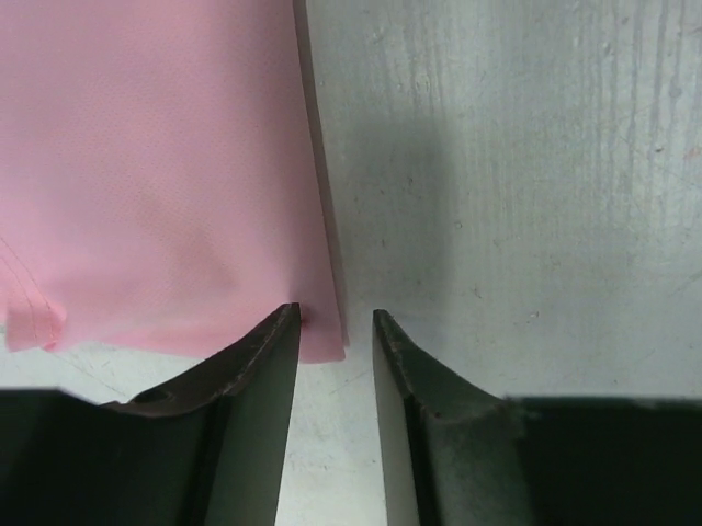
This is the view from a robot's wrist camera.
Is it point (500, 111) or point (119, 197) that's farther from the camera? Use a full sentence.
Of point (500, 111) and point (119, 197), the camera is farther from point (119, 197).

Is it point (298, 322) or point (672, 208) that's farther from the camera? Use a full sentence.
Of point (298, 322) and point (672, 208), the camera is farther from point (298, 322).

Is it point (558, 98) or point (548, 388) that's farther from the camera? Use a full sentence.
Of point (558, 98) and point (548, 388), the camera is farther from point (548, 388).

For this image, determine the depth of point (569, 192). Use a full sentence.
Point (569, 192) lies at roughly 0.122 m from the camera.

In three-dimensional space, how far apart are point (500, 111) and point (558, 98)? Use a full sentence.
Going straight from point (500, 111) to point (558, 98) covers 0.015 m.

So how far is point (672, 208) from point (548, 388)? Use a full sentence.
In the real scene, point (672, 208) and point (548, 388) are separated by 0.071 m, point to point.

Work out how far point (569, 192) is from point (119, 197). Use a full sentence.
Between point (569, 192) and point (119, 197), the distance is 0.150 m.

